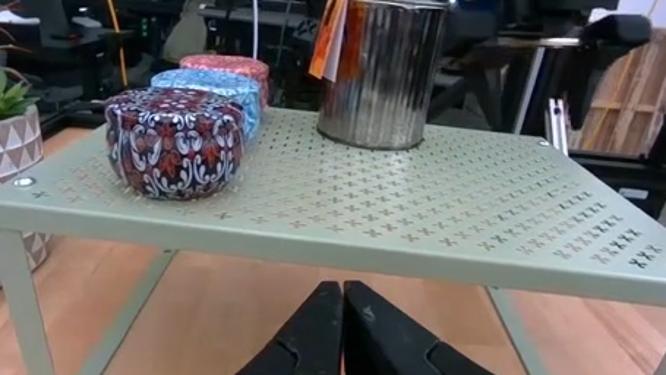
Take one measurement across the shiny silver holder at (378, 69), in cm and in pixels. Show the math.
True size ~ 6.0 cm
Edge pixels: (338, 62), (433, 81)
Size in pixels = sqrt((433 - 338)**2 + (81 - 62)**2) = 97 px
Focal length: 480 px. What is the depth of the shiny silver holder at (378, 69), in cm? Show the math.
Distance = focal length * true size / size in pixels = 480 * 6.0 / 97 = 29.7 cm
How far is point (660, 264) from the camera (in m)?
0.196
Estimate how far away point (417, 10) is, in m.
0.273
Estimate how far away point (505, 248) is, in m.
0.195
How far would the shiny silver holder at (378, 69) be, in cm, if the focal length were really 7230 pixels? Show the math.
Distance = focal length * true size / size in pixels = 7230 * 6.0 / 97 = 447.2 cm
